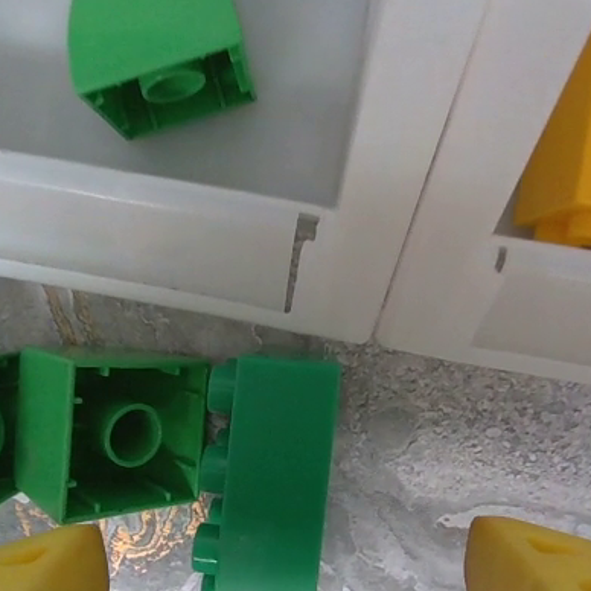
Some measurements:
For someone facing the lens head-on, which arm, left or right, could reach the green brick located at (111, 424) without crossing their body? right
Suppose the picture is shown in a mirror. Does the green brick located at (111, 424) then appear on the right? yes
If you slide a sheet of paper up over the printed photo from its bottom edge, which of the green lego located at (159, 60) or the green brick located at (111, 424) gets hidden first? the green brick
